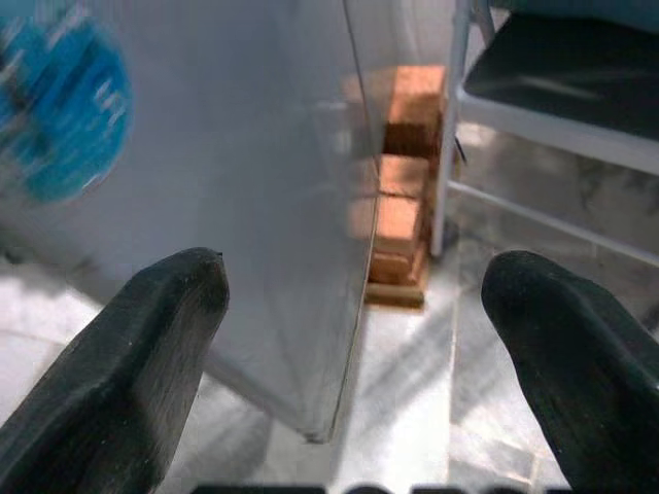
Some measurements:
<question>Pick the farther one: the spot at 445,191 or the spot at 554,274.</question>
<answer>the spot at 445,191</answer>
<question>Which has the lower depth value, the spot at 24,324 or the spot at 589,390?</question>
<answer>the spot at 589,390</answer>
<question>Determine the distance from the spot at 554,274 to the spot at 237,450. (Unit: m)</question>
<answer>0.785 meters</answer>
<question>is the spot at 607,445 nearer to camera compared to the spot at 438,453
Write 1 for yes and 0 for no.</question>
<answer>1</answer>
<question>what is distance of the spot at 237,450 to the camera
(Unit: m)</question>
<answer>0.744 meters</answer>
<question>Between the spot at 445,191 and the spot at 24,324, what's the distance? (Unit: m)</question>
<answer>1.081 meters</answer>
